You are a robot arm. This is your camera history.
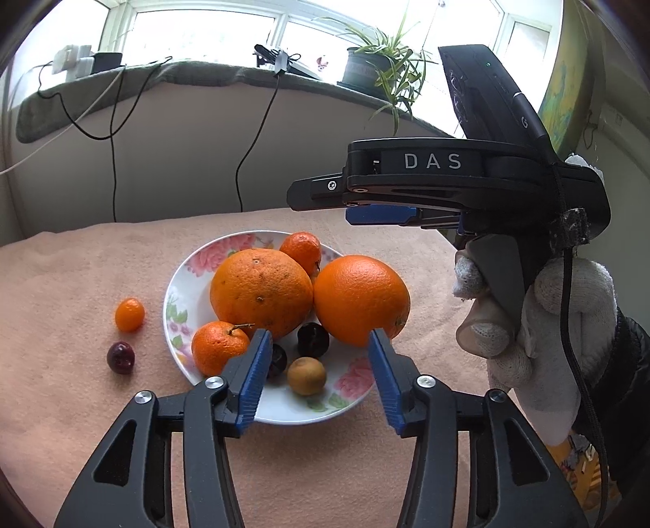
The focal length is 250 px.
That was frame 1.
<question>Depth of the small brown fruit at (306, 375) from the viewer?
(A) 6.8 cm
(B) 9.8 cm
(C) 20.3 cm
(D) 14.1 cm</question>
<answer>D</answer>
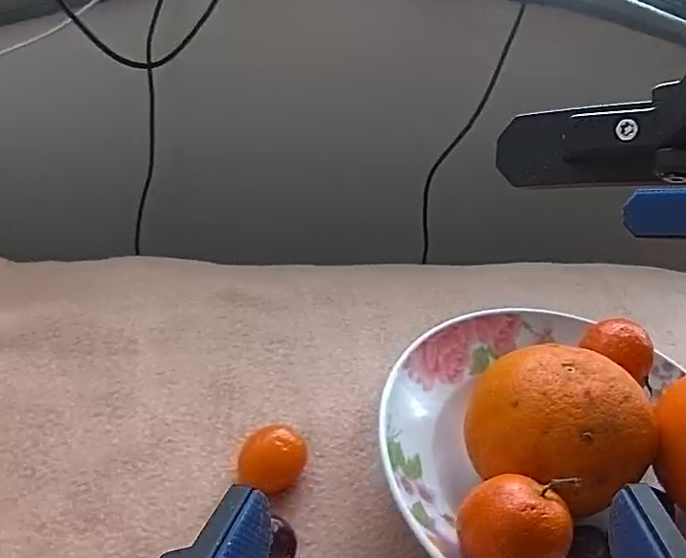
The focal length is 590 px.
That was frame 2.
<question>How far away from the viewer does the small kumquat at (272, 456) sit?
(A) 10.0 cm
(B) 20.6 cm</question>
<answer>B</answer>
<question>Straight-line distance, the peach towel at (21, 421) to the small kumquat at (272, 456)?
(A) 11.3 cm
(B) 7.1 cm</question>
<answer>A</answer>
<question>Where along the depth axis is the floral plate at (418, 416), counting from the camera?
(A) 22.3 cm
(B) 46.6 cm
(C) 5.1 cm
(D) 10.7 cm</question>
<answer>A</answer>
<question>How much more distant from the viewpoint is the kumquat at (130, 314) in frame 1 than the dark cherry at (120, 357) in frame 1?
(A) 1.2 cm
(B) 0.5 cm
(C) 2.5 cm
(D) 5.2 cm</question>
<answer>C</answer>
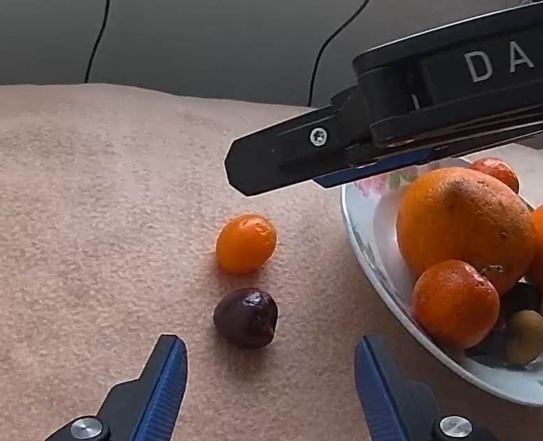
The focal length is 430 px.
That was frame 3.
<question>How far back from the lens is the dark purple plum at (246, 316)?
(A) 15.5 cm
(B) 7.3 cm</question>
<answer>A</answer>
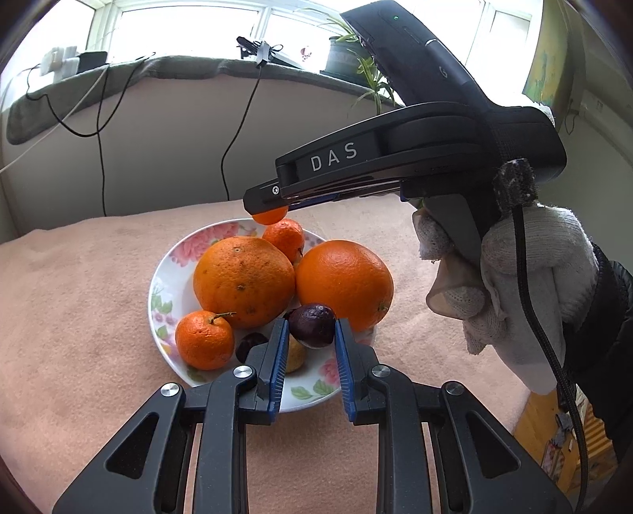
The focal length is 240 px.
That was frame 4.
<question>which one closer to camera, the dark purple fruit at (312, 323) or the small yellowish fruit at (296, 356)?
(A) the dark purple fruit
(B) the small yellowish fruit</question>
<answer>A</answer>
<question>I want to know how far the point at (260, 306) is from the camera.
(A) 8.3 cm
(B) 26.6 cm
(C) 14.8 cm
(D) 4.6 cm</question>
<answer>C</answer>
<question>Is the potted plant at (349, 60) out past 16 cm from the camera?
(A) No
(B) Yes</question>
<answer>B</answer>
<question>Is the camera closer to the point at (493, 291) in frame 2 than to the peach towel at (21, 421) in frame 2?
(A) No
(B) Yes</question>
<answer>A</answer>
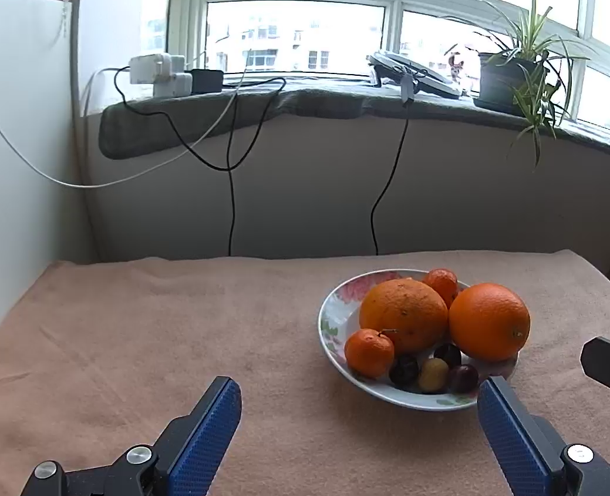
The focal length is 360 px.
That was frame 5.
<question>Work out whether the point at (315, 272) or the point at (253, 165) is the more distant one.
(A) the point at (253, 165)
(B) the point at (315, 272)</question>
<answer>A</answer>
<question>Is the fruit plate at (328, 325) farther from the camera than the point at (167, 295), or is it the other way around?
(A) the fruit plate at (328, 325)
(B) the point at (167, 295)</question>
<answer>B</answer>
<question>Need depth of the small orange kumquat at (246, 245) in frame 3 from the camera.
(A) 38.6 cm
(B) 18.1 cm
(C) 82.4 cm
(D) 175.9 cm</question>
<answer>B</answer>
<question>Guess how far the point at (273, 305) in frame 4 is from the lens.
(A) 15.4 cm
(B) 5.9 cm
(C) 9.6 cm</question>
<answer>A</answer>
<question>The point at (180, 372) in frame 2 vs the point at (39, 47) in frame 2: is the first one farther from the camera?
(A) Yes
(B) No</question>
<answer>B</answer>
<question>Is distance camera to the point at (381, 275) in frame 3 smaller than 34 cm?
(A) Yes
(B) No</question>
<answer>A</answer>
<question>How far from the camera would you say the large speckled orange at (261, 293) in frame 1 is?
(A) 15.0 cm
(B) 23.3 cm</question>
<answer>A</answer>
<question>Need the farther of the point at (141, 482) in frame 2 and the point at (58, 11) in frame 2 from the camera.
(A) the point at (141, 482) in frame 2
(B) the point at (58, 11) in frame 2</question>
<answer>B</answer>
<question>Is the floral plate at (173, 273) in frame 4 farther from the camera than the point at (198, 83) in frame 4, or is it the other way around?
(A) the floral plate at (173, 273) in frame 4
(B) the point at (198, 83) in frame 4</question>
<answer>B</answer>
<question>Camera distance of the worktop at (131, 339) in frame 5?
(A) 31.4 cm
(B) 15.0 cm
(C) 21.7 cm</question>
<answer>A</answer>
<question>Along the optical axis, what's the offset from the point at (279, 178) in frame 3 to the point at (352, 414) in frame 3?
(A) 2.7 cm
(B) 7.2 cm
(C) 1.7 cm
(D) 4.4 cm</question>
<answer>A</answer>
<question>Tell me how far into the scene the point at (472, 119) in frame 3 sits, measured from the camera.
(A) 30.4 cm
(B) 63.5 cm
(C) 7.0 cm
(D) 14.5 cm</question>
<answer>C</answer>
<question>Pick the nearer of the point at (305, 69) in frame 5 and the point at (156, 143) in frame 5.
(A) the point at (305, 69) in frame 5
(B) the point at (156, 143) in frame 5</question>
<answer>B</answer>
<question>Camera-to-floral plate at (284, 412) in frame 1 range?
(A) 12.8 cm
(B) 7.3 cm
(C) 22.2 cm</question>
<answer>A</answer>
